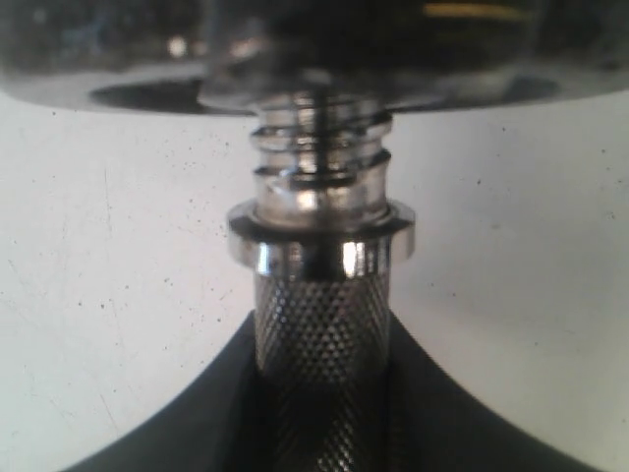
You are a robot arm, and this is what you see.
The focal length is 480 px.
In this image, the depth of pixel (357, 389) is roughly 8.1 cm.
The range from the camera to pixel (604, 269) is 14.5 cm.
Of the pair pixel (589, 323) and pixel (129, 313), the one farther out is pixel (129, 313).
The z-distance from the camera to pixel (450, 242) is 15.6 cm.
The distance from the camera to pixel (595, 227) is 14.5 cm.
